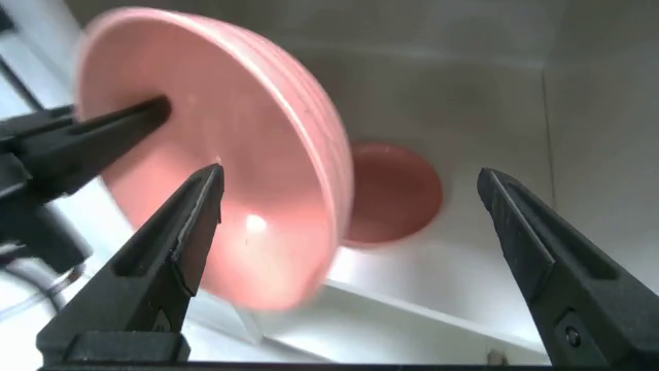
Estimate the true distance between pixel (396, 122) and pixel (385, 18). Best guess: 21.3 centimeters.
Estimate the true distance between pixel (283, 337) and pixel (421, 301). Best guess: 34.1 centimeters.
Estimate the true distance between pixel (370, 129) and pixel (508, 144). Best guess: 20.5 centimeters.
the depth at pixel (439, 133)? It's 52.2 centimeters away.
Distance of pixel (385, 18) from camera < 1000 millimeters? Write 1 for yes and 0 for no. 1
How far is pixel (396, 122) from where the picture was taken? Depth: 55.4 centimeters.
